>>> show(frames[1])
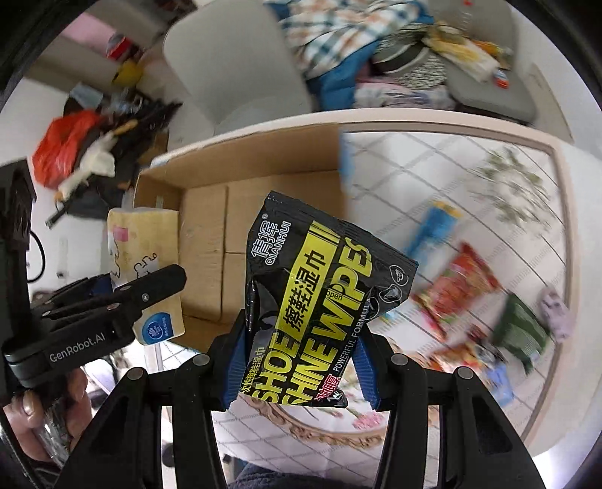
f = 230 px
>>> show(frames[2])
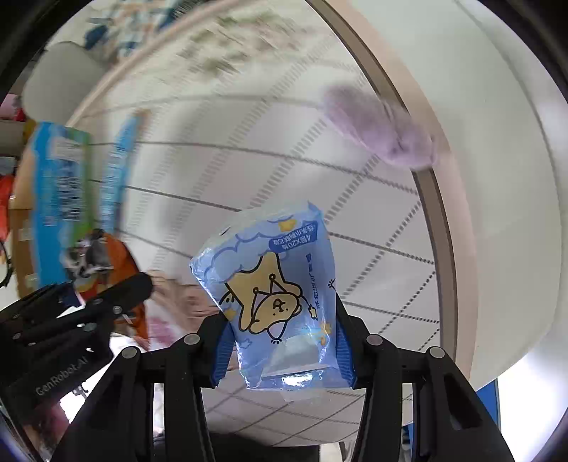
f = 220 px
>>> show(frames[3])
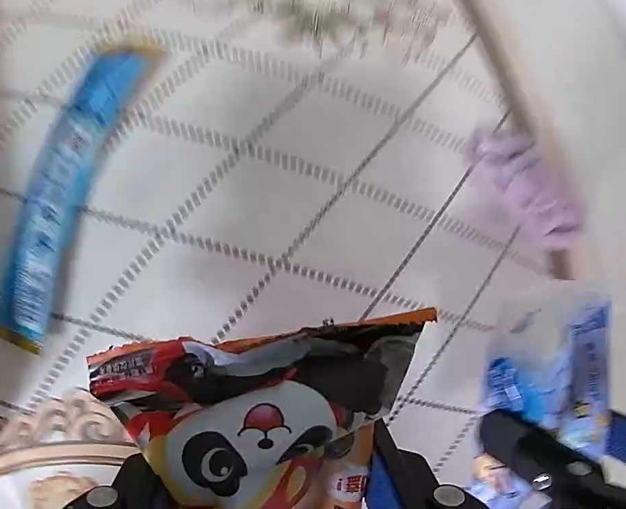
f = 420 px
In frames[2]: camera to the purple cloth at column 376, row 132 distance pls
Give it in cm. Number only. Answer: 18.2
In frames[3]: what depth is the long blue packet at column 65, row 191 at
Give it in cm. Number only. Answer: 16.9
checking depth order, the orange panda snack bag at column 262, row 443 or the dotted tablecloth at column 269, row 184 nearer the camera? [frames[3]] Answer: orange panda snack bag
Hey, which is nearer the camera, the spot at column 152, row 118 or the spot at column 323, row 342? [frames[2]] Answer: spot at column 323, row 342
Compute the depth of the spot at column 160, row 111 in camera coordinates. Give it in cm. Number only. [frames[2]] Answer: 21.5
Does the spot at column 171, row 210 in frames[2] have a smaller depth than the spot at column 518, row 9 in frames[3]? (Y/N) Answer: Y
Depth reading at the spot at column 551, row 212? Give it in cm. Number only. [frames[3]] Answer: 25.6
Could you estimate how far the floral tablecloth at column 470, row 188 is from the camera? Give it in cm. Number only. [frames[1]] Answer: 22.9
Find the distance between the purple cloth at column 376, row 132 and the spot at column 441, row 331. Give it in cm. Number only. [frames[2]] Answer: 23.6
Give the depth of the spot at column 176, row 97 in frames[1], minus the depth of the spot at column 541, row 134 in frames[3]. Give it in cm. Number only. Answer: 119.1
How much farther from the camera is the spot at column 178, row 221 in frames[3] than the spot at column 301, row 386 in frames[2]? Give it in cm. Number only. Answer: 8.7
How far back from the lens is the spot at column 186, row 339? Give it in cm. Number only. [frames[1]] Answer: 26.9
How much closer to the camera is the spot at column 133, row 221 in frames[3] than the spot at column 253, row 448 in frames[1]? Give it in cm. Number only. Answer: 13.3
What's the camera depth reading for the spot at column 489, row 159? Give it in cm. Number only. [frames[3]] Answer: 24.2
